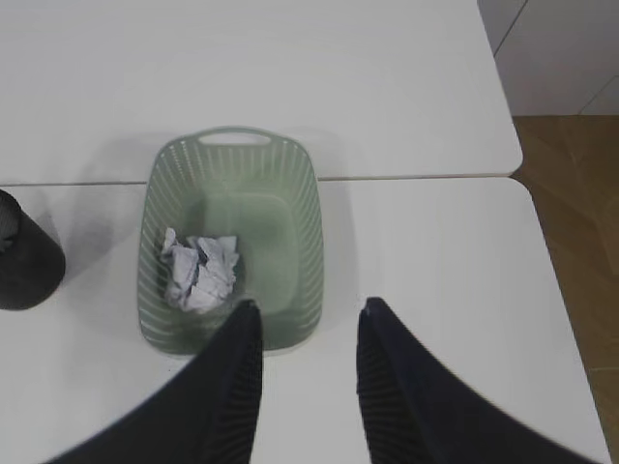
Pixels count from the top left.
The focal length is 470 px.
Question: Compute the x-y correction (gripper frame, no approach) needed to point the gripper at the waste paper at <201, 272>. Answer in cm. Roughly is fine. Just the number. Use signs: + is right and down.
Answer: (-9, 15)

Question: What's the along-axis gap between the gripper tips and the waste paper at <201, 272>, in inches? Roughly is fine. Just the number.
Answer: 11

